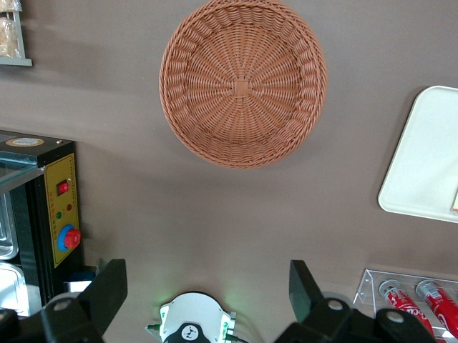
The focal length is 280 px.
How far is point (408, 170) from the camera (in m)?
0.574
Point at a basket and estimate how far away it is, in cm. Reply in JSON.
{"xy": [244, 82], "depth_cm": 52.4}
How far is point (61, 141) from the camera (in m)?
0.569
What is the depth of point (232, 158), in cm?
54.3
